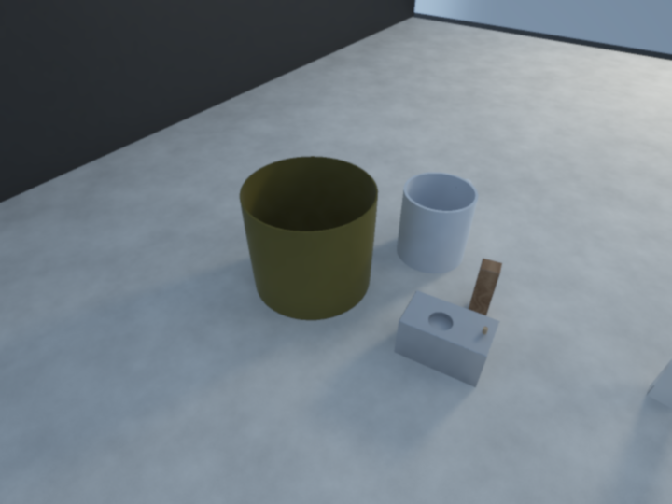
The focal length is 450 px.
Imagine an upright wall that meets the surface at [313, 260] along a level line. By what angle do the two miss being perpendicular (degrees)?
89
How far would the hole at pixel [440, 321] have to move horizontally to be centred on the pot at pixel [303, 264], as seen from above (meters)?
0.163
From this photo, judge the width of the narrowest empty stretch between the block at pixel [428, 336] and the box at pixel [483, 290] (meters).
0.040
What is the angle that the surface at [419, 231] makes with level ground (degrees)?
90
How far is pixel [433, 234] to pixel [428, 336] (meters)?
0.131
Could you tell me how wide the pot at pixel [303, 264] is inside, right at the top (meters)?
0.133
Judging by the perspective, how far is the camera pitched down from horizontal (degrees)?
41
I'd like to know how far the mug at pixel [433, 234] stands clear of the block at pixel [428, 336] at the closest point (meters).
0.079
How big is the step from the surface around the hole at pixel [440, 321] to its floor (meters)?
0.006
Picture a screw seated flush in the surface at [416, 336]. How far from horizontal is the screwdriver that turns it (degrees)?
0
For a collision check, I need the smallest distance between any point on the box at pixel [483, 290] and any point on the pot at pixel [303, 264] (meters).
0.109
